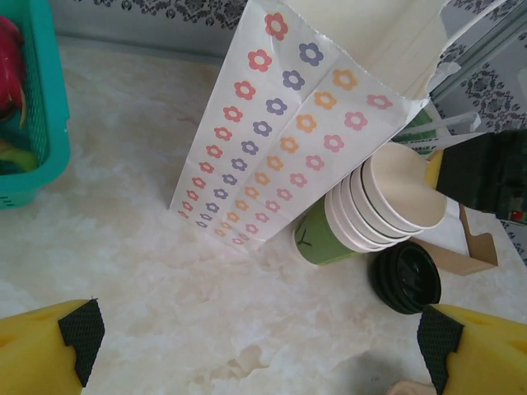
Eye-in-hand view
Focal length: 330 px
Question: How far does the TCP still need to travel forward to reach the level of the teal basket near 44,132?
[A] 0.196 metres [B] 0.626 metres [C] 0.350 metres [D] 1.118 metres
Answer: [A] 0.196 metres

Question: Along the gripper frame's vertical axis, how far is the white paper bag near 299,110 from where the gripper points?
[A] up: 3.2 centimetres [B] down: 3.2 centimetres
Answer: [A] up: 3.2 centimetres

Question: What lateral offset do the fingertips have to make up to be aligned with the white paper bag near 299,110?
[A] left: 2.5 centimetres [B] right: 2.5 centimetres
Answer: [B] right: 2.5 centimetres

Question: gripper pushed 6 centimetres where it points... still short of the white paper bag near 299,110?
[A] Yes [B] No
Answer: [A] Yes

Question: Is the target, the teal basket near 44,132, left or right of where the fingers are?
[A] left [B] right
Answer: [A] left

